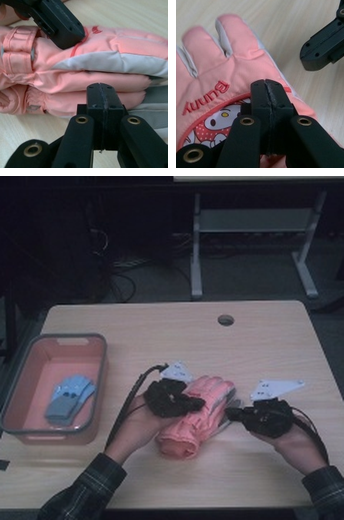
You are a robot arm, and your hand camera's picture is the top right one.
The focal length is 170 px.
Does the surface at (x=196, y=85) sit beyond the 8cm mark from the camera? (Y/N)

Y.

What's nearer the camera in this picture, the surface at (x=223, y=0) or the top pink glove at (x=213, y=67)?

The top pink glove at (x=213, y=67).

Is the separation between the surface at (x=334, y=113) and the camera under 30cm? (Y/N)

Y.

